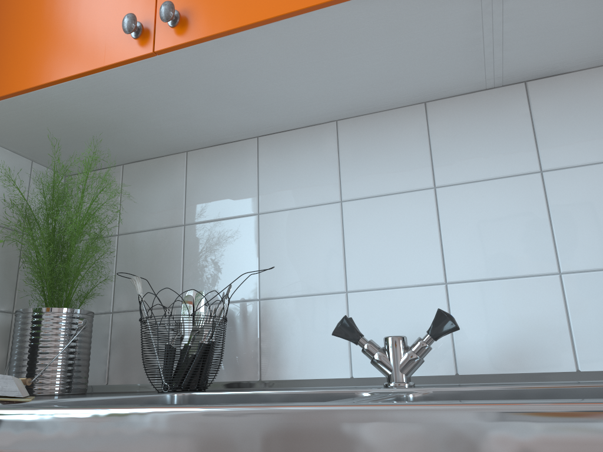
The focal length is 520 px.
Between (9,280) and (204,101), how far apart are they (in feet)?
1.99

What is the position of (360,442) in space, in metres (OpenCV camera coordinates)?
(0.04, 0.13, 0.30)

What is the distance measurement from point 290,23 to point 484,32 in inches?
12.5

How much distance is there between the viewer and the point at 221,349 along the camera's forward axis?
3.35ft

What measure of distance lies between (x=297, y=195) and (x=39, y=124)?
57 centimetres

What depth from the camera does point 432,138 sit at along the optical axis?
103 cm

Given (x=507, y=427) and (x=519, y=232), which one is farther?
(x=519, y=232)

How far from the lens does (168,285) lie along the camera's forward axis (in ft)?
3.84

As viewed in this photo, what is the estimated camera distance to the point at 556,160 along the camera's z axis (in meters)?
0.94

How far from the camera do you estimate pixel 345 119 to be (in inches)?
44.0

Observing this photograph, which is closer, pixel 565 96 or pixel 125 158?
pixel 565 96

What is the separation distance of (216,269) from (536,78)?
742mm

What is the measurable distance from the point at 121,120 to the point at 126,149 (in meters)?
0.15

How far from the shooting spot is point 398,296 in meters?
0.98

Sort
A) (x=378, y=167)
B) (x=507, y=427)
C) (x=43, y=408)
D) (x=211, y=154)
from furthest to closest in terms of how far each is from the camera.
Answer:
(x=211, y=154) → (x=378, y=167) → (x=43, y=408) → (x=507, y=427)

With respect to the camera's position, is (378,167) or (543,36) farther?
(378,167)

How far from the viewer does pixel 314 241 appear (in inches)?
42.0

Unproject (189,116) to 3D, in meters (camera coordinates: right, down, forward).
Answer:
(-0.20, -0.22, 1.09)

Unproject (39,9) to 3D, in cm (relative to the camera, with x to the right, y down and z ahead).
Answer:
(-49, -41, 103)

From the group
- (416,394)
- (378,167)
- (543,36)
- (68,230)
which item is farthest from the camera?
(378,167)

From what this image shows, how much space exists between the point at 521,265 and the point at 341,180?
0.38 meters

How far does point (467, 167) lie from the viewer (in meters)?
0.99

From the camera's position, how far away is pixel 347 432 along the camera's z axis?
300 millimetres
